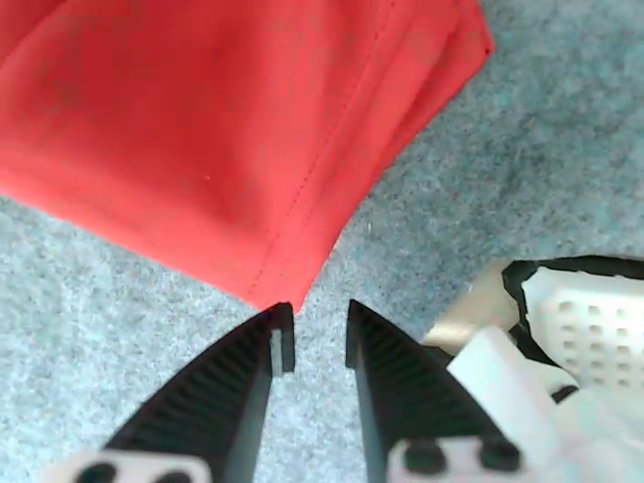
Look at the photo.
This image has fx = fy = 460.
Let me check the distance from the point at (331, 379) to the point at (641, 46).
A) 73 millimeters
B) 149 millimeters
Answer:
B
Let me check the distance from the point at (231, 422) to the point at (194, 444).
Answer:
8 millimeters
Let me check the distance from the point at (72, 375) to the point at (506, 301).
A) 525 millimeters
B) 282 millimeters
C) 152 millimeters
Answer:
C
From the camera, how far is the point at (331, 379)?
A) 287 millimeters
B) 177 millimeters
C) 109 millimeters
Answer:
B
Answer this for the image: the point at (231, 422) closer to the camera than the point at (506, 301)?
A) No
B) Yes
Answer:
B
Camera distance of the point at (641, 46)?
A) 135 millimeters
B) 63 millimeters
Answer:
A
